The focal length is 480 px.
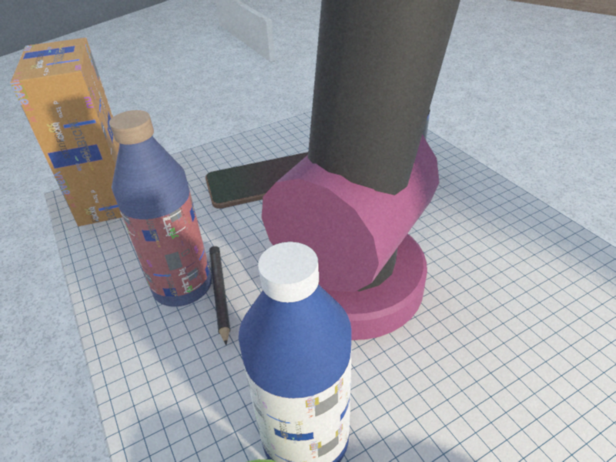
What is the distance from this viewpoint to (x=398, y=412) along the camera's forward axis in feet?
1.221

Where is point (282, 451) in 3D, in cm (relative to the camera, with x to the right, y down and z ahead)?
(-1.6, 14.4, 31.4)

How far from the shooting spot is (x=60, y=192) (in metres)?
0.617

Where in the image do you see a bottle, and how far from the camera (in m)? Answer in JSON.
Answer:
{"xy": [159, 212], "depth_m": 0.389}

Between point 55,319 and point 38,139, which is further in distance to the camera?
point 55,319

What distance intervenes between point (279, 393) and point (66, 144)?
0.374 meters

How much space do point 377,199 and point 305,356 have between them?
0.456 feet

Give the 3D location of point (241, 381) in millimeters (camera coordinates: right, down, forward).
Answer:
(-55, 125, 398)

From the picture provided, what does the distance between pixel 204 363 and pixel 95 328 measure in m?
0.117

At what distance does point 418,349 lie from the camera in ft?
1.360

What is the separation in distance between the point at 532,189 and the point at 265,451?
1.650 m

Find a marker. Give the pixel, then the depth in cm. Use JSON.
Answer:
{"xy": [219, 293], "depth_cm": 45.8}

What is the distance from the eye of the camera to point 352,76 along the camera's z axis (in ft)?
0.949

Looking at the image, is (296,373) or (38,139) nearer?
(296,373)

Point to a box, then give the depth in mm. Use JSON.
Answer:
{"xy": [71, 124], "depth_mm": 485}

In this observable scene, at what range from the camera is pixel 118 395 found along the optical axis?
0.394m

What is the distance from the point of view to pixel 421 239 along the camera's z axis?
520 mm

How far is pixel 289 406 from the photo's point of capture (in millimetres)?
272

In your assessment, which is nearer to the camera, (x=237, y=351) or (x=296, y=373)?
(x=296, y=373)

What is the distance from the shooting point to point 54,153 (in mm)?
499
